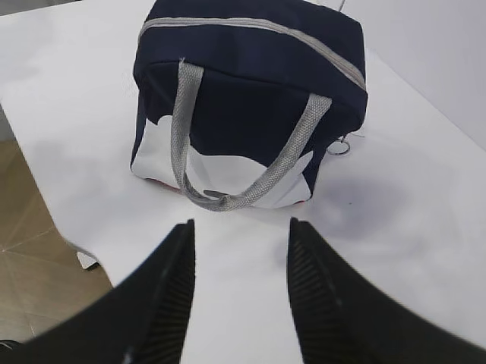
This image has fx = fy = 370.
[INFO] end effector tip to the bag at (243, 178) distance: 27.0 centimeters
